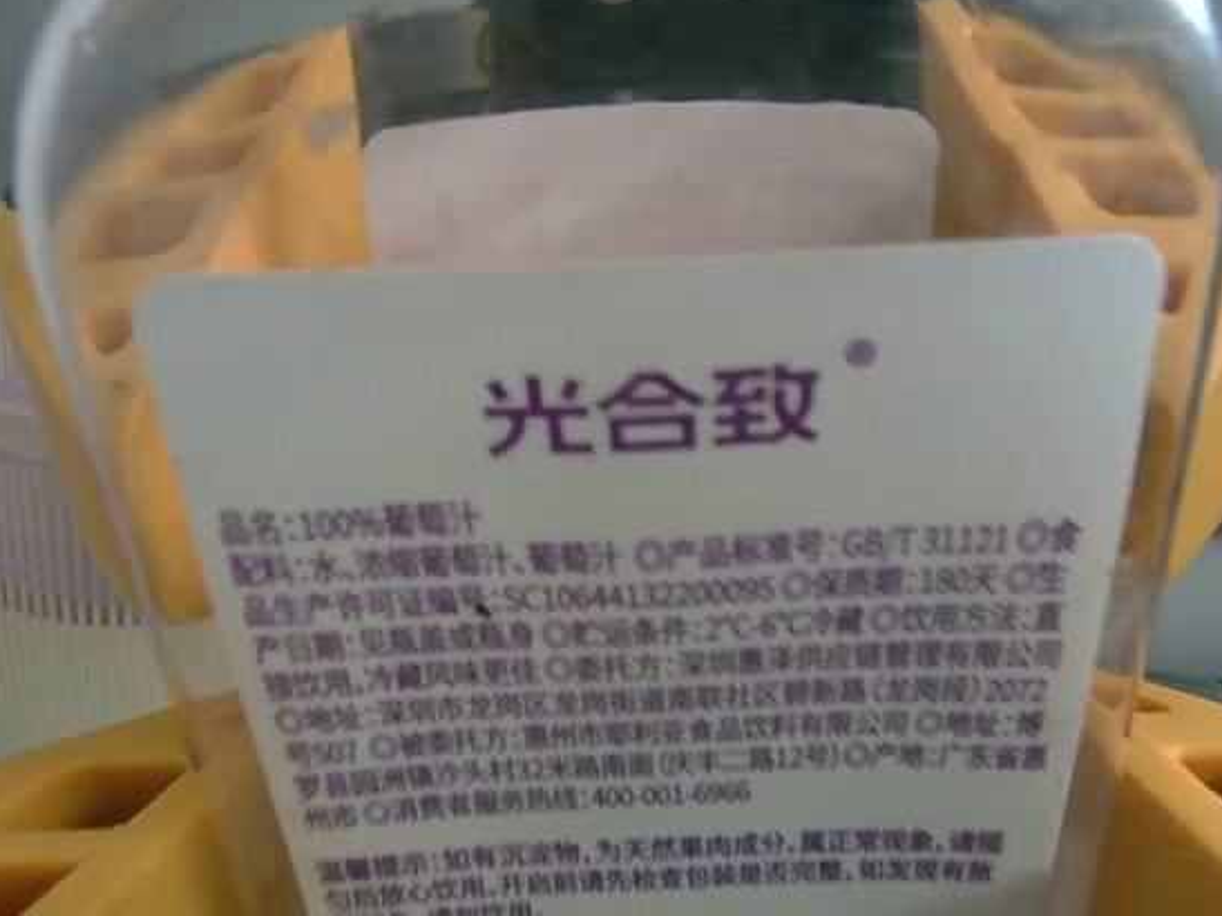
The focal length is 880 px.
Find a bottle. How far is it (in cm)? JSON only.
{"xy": [626, 115], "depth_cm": 4.8}
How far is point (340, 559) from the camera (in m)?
0.05
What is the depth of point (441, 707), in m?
0.06
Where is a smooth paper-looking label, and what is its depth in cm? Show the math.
Location: (646, 604)
Opposite edges: (218, 606), (1109, 574)
Apparent size = √((1109 - 218)² + (606 - 574)²) = 892 px
Physical size ≈ 5.5 cm
Depth = focal length · physical size / apparent size = 880 · 5.5 / 892 = 5.4 cm
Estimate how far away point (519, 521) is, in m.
0.05
